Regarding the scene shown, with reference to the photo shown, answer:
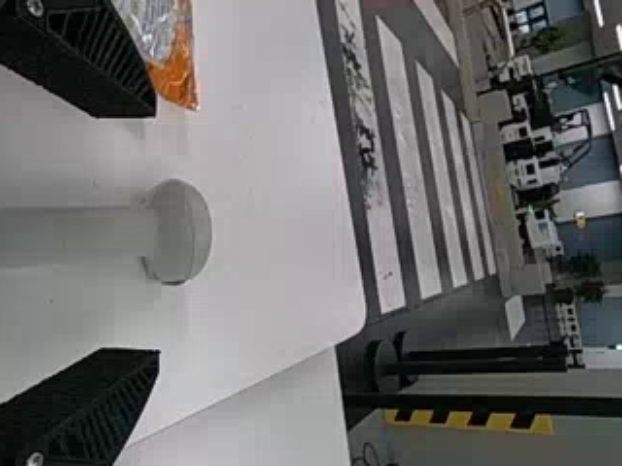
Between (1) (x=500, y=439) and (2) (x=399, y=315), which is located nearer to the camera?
(1) (x=500, y=439)

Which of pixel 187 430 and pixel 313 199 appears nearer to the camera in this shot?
pixel 187 430

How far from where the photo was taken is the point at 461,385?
105.06 inches

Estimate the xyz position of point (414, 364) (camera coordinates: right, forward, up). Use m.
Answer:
(0.540, 2.183, -0.681)

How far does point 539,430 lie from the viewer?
1.851 metres

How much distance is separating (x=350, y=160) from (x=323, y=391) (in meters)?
2.018

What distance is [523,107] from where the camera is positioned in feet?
26.933

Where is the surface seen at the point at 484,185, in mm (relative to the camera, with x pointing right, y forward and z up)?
(2622, 6315, 719)

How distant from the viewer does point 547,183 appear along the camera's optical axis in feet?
28.865

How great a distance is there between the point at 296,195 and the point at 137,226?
0.264 metres

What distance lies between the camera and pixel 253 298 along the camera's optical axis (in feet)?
1.317

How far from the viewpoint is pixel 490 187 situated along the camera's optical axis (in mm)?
6497

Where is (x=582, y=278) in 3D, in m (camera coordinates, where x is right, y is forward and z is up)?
(8.294, 12.735, -1.399)

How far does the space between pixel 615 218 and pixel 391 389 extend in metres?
13.378

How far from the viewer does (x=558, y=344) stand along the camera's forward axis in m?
2.216

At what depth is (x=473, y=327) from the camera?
4262mm

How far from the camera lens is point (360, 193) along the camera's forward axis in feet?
8.134

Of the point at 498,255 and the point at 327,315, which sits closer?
the point at 327,315

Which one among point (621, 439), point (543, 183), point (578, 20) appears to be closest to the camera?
point (621, 439)

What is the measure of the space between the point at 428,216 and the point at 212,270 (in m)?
3.399

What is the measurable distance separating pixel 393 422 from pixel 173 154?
2.231 m

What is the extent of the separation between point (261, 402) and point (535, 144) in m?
9.864

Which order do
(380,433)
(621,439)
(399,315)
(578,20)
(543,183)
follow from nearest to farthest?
(621,439), (380,433), (399,315), (543,183), (578,20)
